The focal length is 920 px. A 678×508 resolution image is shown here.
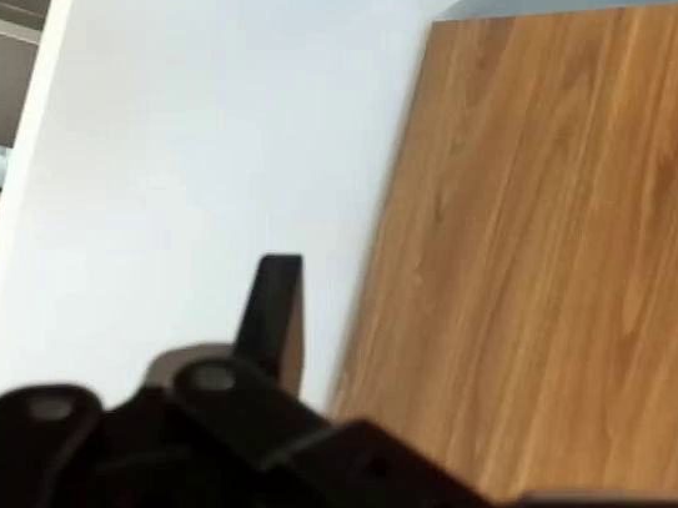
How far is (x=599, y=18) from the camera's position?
60.8cm

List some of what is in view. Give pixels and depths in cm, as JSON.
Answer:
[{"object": "brown wood-grain cabinet door", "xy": [616, 205], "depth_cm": 56.1}, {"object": "smooth white wall", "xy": [227, 19], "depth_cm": 77.9}]

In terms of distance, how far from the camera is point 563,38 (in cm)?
64.2

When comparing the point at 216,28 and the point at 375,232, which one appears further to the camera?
the point at 375,232

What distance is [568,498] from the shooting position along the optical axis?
0.10 metres

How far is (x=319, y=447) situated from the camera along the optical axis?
0.10 m

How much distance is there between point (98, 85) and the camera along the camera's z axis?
0.75 metres

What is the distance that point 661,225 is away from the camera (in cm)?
52.3

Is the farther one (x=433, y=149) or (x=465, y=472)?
(x=433, y=149)

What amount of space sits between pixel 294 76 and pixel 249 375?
71.2cm

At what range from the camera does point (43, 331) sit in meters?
0.77

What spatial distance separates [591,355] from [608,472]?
0.228 ft

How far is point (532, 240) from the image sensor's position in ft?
2.07

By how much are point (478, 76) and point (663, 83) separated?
219 mm

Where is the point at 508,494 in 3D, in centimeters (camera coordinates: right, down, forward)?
(11.1, 15.5, 60.3)

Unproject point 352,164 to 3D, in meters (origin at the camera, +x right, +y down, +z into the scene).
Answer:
(0.013, -0.084, 0.842)

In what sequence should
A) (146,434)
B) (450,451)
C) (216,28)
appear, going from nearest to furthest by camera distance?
(146,434)
(450,451)
(216,28)

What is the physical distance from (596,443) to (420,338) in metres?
0.22
